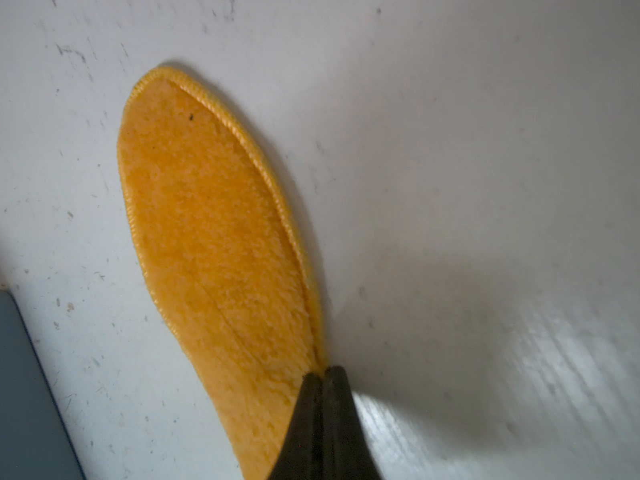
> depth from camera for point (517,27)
Approximately 6.7 cm.
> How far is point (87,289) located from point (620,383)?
Approximately 22.7 cm.
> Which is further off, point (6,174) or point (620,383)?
Point (6,174).
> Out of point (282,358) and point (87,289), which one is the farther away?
Point (87,289).
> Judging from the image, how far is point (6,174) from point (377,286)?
Approximately 24.4 cm.
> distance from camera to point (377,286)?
Approximately 9.0 cm.
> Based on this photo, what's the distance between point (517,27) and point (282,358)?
Approximately 11.4 cm.
